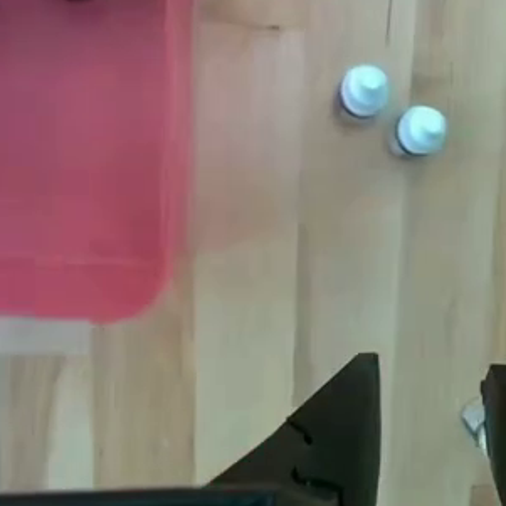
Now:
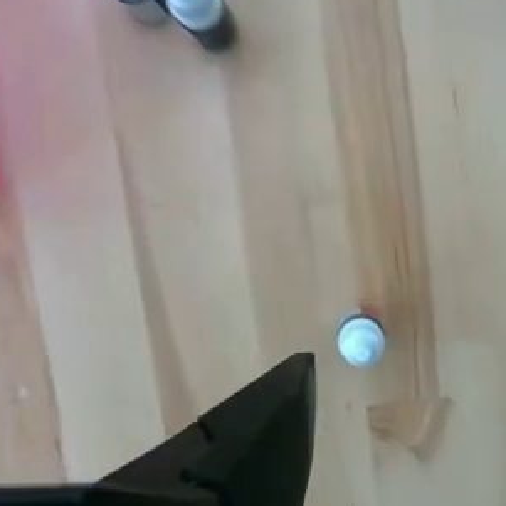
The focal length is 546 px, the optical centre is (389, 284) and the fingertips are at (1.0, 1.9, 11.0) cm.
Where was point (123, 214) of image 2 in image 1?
[292, 294]
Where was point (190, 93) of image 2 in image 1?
[375, 190]
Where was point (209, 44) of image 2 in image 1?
[405, 156]
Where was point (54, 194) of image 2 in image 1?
[231, 271]
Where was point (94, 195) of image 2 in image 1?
[269, 276]
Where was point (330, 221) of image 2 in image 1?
[473, 326]
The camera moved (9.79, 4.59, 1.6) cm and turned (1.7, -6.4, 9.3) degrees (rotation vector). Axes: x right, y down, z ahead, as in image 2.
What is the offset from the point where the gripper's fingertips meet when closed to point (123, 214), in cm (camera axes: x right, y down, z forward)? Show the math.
Same point in image 1: (292, 294)
Lens distortion: small
Corrected for the turn = (292, 294) rotated by (-1.7, 6.4, -9.3) degrees = (358, 320)
Disparity in x = 358 - 123 = 235 px
Pixels from centre = 358 - 389 = -31 px
Depth = (focal length * move right - pixels from centre * move ahead) / disparity = (546 * 9.79 - (-31) * 1.6) / 235 = (5345.34 - (-49.6)) / 235 = 5394.94 / 235 = 23.0 cm
Right of the camera = (x - centre x) * depth / focal length = (123 - 389) * 23.0 / 546 = -11.2 cm
Down from the camera = (y - centre y) * depth / focal length = (214 - 284) * 23.0 / 546 = -2.9 cm
From the fingertips = (right, down, depth) - fingertips = (-11.2, -2.9, 23.0) - (1.0, 1.9, 11.0) = (-12.2, -4.8, 12.0) cm
Would closing now pinch that exact spot? no
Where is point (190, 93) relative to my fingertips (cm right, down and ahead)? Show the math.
Same point in image 1: (375, 190)
Lens distortion: small
Corrected for the turn = (375, 190) rotated by (-1.7, 6.4, -9.3) degrees = (422, 205)
Disparity in x = 422 - 190 = 232 px
Pixels from centre = 422 - 389 = 33 px
Depth = (focal length * move right - pixels from centre * move ahead) / disparity = (546 * 9.79 - 33 * 1.6) / 232 = (5345.34 - 52.8) / 232 = 5292.54 / 232 = 22.8 cm
Right of the camera ≈ -8.4 cm
Down from the camera ≈ -8.1 cm
From the fingertips = (right, down, depth) - fingertips = (-8.4, -8.1, 22.8) - (1.0, 1.9, 11.0) = (-9.4, -10.0, 11.8) cm
Would closing now pinch that exact spot? no
